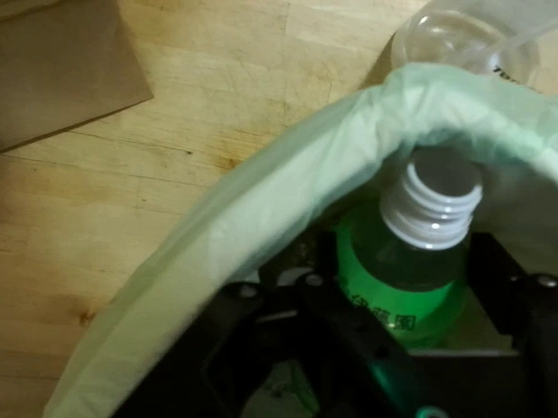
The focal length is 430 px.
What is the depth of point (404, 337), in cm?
14.3
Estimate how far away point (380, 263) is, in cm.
13.9
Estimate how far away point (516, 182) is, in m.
0.137
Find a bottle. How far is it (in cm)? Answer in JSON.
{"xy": [402, 245], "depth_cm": 13.6}
